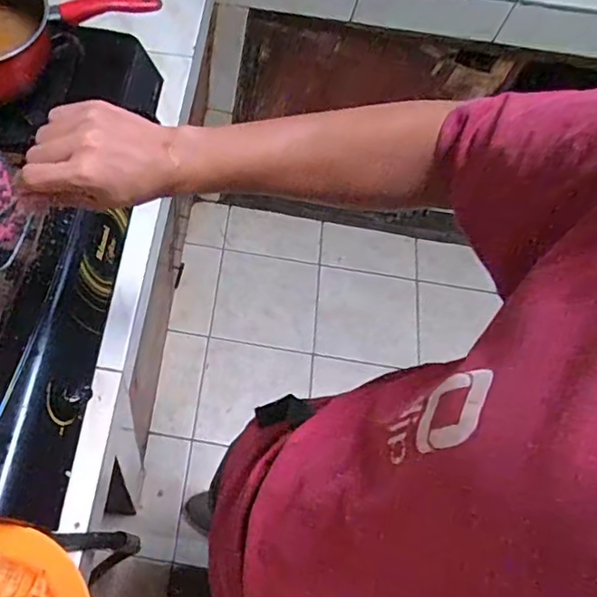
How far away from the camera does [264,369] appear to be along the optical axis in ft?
5.116

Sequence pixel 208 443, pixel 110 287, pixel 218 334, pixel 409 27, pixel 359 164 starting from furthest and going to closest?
pixel 218 334, pixel 208 443, pixel 409 27, pixel 110 287, pixel 359 164

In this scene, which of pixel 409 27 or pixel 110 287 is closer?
pixel 110 287

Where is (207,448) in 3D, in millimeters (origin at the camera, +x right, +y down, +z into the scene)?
(-250, 390, 1432)

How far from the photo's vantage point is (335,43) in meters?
1.296

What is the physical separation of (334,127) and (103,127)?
0.185m

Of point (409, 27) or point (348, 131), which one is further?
point (409, 27)

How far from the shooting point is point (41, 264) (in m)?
0.614

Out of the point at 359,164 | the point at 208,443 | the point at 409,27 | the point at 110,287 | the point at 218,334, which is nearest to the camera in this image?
the point at 359,164

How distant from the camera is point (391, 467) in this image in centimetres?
34.1

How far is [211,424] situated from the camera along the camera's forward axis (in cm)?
145.5

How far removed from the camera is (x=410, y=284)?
69.73 inches

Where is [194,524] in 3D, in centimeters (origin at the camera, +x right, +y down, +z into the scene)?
(-27.3, 56.2, 136.4)

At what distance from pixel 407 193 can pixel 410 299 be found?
1296 millimetres

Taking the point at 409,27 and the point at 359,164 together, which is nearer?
the point at 359,164

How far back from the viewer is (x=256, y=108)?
1.466 metres

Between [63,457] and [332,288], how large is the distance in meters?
1.226

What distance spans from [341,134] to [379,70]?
99.1cm

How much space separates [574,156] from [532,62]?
1.135m

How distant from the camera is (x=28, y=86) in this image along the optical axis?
26.41 inches

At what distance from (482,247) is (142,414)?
95.2 cm

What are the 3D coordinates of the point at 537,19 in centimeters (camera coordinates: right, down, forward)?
(44.7, -55.7, 127.0)

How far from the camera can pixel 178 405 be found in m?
1.448
